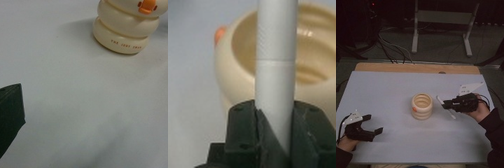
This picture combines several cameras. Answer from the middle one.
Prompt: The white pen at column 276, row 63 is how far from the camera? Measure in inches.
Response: About 3.3 inches

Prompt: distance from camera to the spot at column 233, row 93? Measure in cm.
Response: About 18.6 centimeters

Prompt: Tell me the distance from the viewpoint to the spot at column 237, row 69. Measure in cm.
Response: About 18.3 centimeters

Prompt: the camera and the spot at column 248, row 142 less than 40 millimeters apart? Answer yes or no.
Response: No

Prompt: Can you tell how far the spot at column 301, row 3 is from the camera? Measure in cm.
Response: About 22.3 centimeters

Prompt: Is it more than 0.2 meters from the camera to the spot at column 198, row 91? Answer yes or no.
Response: Yes

